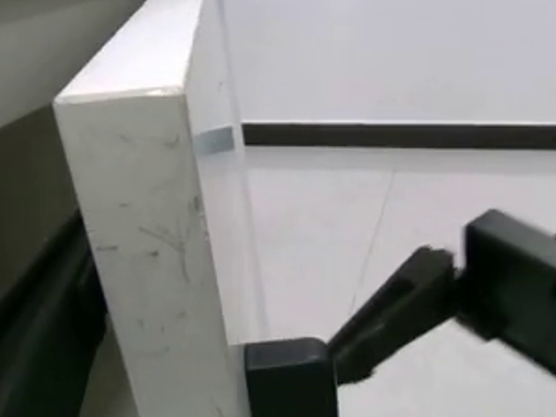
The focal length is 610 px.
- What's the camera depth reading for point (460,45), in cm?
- ~172 centimeters
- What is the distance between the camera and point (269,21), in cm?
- ~170 centimeters
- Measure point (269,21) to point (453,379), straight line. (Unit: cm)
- ~109 centimeters
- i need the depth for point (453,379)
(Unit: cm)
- ~105 centimeters
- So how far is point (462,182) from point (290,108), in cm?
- ~54 centimeters
